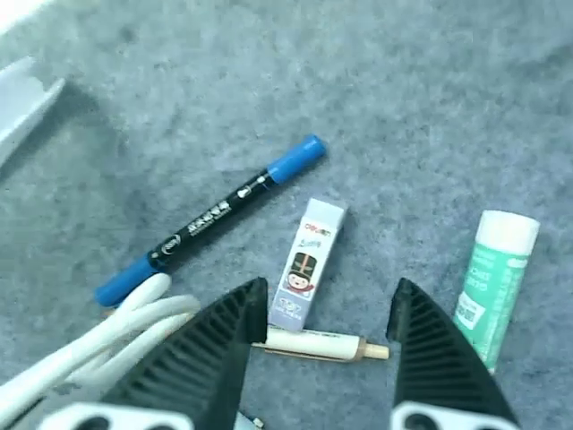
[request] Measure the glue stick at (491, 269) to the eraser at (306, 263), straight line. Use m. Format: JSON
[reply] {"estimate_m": 0.071}
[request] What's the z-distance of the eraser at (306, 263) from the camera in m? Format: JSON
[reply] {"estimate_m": 0.170}
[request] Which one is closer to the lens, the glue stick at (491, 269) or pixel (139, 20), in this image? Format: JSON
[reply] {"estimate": "glue stick at (491, 269)"}
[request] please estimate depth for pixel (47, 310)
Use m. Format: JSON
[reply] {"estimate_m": 0.230}
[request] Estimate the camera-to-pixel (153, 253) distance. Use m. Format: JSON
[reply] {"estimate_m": 0.194}
